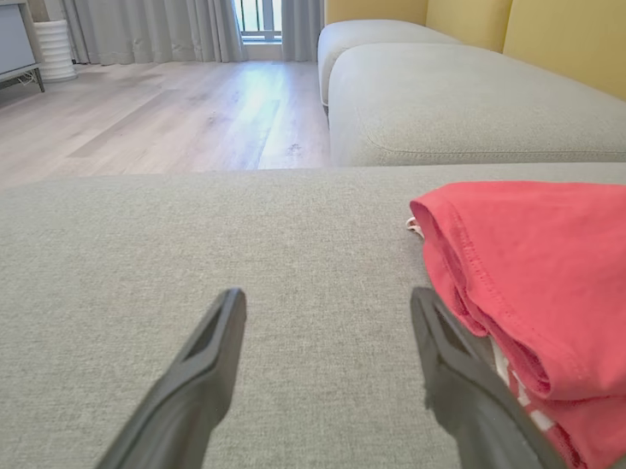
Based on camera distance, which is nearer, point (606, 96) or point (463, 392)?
point (463, 392)

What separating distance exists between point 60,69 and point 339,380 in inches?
132.54

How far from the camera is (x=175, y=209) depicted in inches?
13.22

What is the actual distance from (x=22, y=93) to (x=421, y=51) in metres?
2.489

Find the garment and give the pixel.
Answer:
(625, 293)

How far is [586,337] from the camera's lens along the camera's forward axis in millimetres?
164

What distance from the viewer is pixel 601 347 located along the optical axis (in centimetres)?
16.0

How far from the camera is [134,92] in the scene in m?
2.543

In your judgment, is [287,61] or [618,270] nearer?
[618,270]

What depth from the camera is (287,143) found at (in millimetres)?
1676

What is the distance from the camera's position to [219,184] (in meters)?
0.388

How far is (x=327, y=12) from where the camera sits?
103.14 inches

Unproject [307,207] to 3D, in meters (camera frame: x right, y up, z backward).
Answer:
(-0.004, 0.021, -0.325)

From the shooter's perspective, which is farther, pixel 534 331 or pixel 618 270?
pixel 618 270

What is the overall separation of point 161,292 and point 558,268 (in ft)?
0.694

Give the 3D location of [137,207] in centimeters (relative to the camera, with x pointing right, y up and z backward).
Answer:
(-14.4, 2.2, -34.8)

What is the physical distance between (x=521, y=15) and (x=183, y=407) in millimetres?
1657

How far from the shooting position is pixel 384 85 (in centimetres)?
86.1
